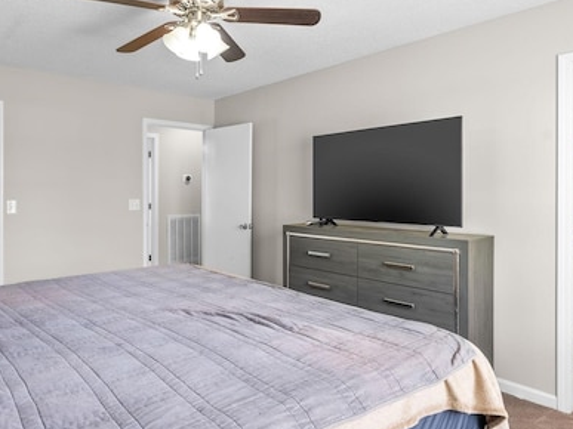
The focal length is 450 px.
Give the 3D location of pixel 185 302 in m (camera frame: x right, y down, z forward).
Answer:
(-0.47, 0.40, 2.04)

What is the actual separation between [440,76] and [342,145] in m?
0.87

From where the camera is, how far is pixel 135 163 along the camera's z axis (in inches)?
178

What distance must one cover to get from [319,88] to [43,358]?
3383mm

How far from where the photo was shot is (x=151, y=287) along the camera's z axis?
2.31 m

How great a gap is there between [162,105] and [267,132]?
3.98ft

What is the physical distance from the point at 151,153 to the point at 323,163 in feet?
9.40

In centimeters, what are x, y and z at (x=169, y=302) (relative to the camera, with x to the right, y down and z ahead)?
(-54, 40, 203)

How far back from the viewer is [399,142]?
3.32 m

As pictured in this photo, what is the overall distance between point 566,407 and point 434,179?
1507mm

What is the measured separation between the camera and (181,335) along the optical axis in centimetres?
158

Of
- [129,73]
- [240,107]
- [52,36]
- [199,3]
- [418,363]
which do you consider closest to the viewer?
[418,363]

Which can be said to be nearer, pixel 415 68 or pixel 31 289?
pixel 31 289

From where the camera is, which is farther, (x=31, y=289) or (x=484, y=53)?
(x=484, y=53)

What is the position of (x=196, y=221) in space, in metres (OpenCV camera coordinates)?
(-1.33, 0.09, 6.42)

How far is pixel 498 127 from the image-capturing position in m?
3.06

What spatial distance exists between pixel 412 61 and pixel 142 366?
300 centimetres

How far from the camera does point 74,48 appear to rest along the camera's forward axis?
3237mm

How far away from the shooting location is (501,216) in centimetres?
308

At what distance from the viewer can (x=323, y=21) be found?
293cm

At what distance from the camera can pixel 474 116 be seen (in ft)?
10.4

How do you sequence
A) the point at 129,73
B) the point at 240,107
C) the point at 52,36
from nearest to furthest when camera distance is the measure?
the point at 52,36 < the point at 129,73 < the point at 240,107

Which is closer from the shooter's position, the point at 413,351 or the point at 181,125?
the point at 413,351
